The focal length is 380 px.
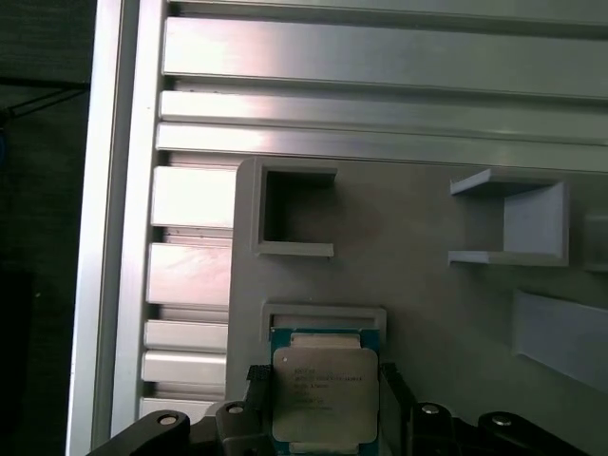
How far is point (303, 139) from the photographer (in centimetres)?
19.6

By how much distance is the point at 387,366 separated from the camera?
0.15m

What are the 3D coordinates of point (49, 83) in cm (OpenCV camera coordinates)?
(-61.1, -36.1, 90.3)

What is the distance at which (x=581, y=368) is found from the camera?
5.62 inches

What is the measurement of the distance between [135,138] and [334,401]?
0.526ft

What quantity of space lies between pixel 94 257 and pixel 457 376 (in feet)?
0.63

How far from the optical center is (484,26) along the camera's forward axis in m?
0.20

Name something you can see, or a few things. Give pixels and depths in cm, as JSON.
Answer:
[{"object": "cpu", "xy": [323, 389], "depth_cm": 15.0}]

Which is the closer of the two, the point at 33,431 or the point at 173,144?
the point at 173,144

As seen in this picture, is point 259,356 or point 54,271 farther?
point 54,271

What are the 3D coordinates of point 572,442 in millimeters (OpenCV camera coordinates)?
(133, 104, 184)

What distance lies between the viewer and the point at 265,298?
0.18 metres

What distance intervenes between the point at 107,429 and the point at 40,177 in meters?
1.11

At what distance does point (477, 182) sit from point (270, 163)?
0.09 metres

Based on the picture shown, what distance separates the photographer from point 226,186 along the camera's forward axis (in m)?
0.20

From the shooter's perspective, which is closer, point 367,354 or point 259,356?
point 367,354

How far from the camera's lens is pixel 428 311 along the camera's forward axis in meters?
0.19

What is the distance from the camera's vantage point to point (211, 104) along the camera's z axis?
0.649ft
